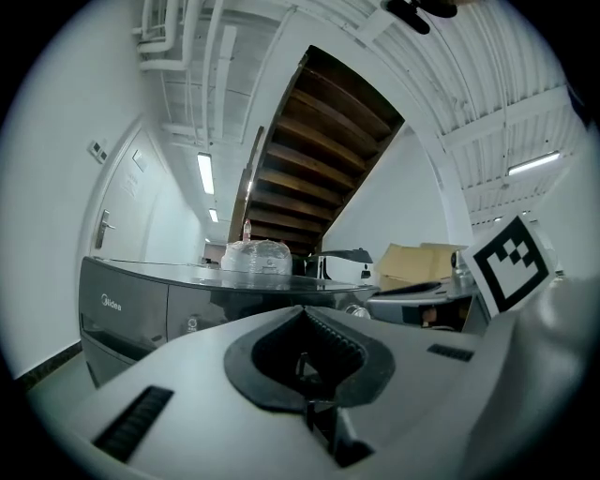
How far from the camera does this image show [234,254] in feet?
3.219

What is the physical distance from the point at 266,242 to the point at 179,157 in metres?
2.305

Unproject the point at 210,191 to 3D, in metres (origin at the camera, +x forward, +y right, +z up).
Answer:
(2.483, -1.811, 0.956)

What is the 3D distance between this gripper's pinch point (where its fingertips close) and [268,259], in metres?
0.966

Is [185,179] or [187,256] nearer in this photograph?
[185,179]

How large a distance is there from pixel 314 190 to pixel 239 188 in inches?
42.18

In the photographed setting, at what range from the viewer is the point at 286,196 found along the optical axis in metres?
1.724

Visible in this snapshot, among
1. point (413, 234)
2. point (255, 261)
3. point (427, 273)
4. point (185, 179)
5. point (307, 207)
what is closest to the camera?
point (427, 273)

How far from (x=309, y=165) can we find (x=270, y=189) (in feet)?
1.781

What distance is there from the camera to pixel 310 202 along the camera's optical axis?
1.882 meters

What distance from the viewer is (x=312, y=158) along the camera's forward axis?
4.660 feet

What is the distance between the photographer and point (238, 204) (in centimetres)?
182.3

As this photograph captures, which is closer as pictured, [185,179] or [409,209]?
[409,209]

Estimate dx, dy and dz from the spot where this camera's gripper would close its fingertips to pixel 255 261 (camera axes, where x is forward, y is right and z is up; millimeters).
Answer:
(900, -341, -109)

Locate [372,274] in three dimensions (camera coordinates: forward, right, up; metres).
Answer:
(1.256, 0.695, -0.340)

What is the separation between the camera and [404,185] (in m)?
1.245

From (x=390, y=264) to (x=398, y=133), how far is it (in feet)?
5.557

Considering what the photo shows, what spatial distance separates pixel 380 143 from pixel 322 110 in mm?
821

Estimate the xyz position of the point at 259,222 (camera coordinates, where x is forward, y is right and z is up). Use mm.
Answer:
(1896, -571, 228)

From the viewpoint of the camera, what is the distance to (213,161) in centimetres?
203.1

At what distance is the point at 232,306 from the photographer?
0.497ft

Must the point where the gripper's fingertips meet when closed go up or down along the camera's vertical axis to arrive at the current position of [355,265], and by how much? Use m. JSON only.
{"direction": "down", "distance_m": 0.186}

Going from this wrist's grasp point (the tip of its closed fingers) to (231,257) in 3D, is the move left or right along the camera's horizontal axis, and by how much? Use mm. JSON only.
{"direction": "left", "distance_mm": 536}

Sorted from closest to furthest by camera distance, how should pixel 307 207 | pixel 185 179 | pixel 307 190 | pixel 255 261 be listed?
pixel 255 261, pixel 307 190, pixel 307 207, pixel 185 179

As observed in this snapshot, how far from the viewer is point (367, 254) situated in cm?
129.6

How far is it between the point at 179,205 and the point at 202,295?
10.396 ft
